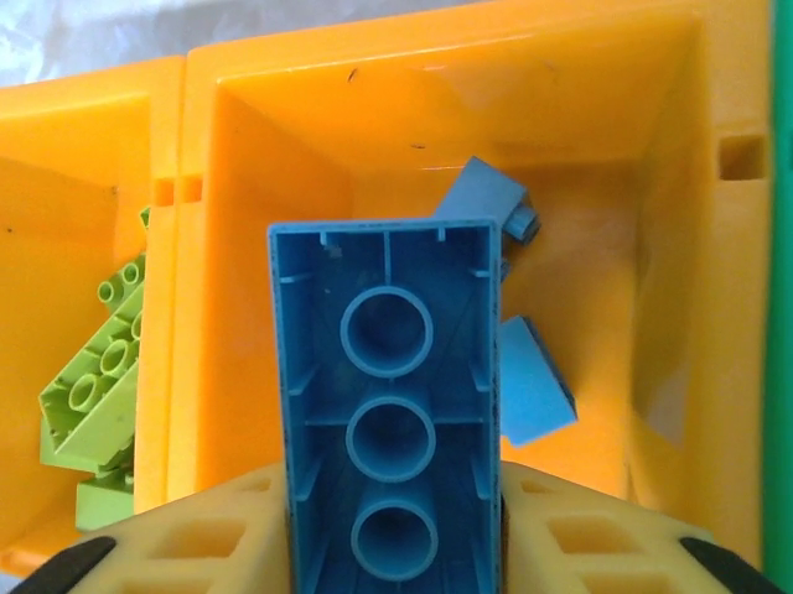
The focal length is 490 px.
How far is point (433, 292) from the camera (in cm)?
7.7
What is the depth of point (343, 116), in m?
0.127
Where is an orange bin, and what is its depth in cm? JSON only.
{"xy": [623, 108], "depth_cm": 11.7}
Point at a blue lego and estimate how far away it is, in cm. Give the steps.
Location: (387, 303)
Edge pixels: (283, 406), (497, 406)
Apparent span = 497 - 283 = 214 px
Physical span ≈ 3.1 cm
Depth = focal length * physical span / apparent span = 490 * 3.1 / 214 = 7.1 cm
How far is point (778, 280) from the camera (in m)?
0.077
